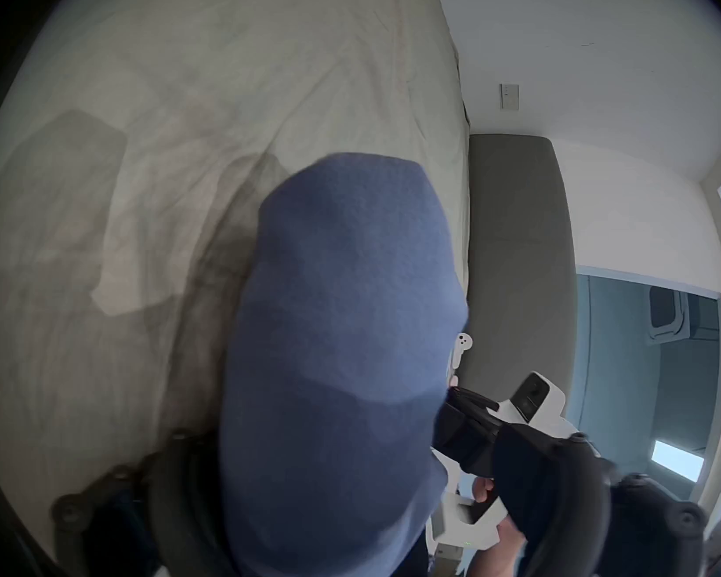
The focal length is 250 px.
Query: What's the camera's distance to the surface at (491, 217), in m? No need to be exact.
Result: Its depth is about 1.02 metres.
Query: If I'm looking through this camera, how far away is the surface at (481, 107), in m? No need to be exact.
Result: The depth is 1.04 metres.
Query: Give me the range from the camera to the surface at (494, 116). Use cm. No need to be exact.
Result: I'd say 107 centimetres.
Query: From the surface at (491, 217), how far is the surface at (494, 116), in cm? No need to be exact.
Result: I get 67 centimetres.
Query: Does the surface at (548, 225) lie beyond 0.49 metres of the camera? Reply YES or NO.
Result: YES
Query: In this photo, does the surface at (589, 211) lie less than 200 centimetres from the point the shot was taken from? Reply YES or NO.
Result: YES
